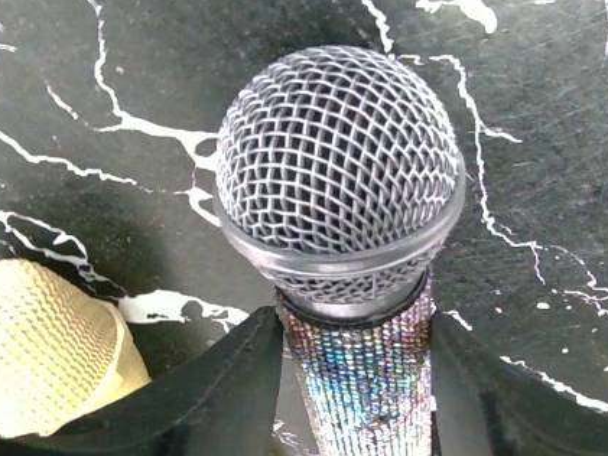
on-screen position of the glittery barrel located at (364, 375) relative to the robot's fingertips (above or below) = below
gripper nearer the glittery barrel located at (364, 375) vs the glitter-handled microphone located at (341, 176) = glittery barrel
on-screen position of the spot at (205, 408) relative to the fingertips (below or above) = below
